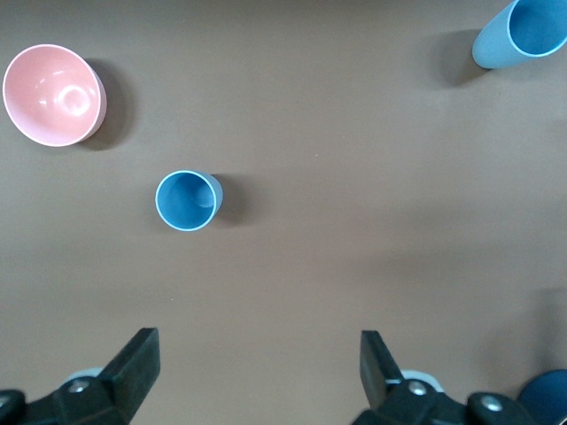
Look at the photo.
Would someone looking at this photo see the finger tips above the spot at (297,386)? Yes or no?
Yes
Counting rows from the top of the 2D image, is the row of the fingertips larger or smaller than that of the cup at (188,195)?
Larger
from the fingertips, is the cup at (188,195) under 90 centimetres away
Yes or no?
Yes
